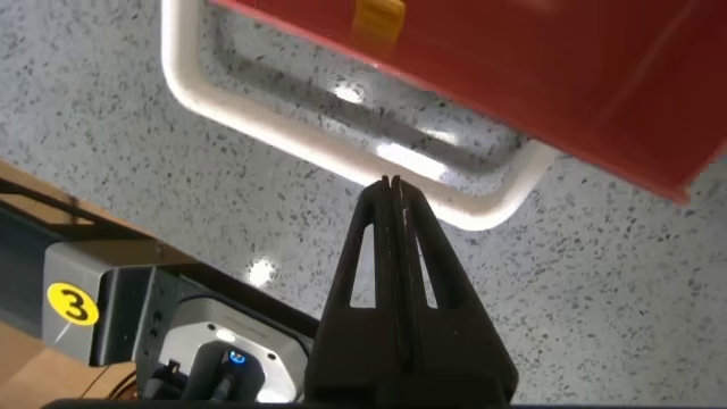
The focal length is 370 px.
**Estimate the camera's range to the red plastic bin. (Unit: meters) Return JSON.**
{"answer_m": 0.137}

